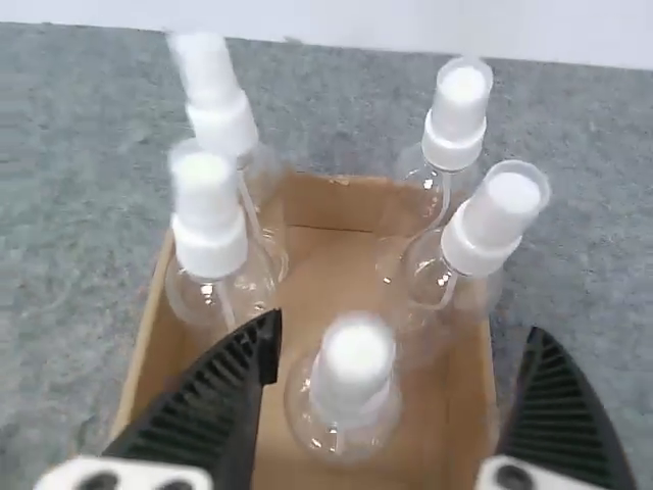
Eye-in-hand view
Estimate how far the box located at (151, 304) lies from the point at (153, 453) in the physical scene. ~13.8 cm.
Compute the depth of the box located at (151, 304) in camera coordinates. ~20.7 cm.
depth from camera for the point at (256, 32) ~37.2 cm.
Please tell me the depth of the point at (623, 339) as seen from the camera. ~25.4 cm.
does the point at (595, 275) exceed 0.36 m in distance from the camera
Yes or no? No.
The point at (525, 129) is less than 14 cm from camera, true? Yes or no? No.
